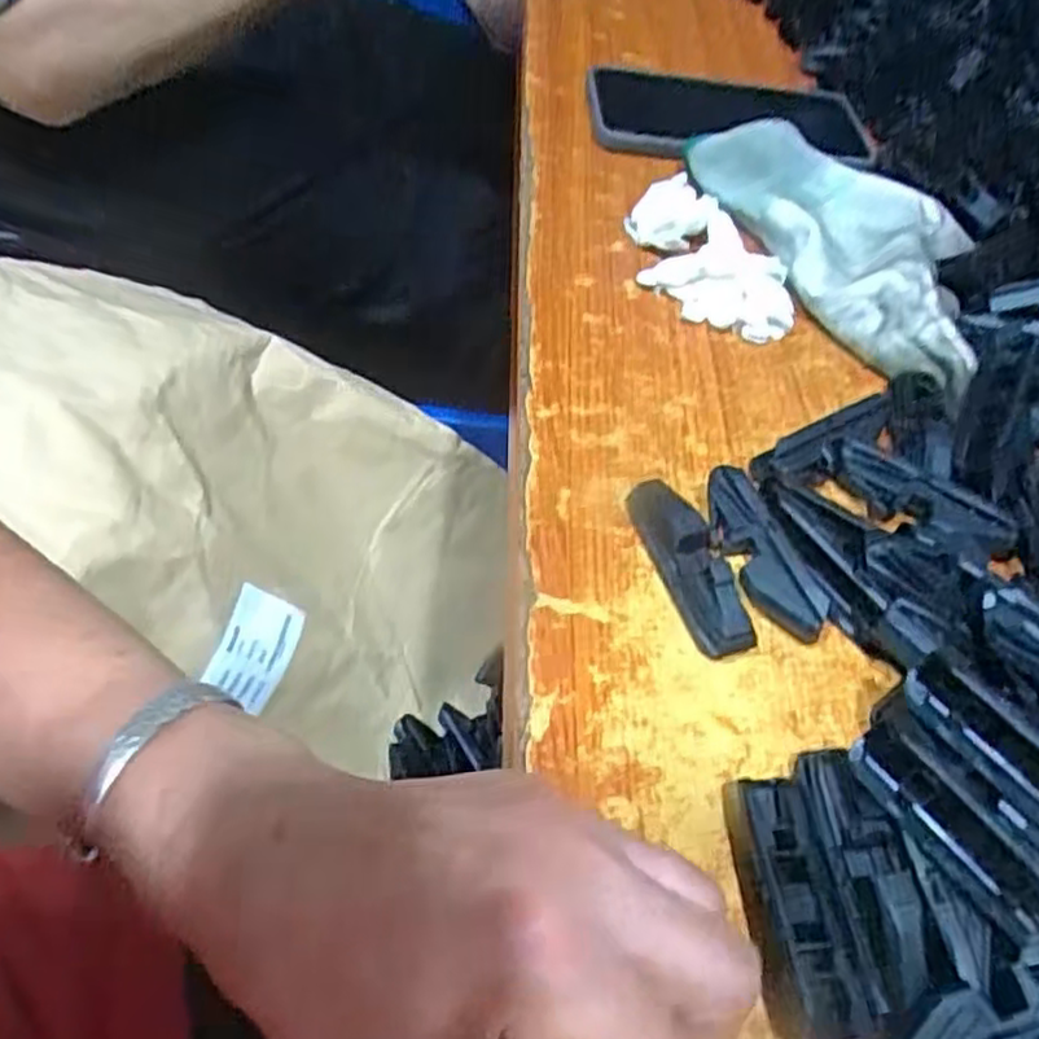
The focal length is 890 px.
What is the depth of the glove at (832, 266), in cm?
44.2
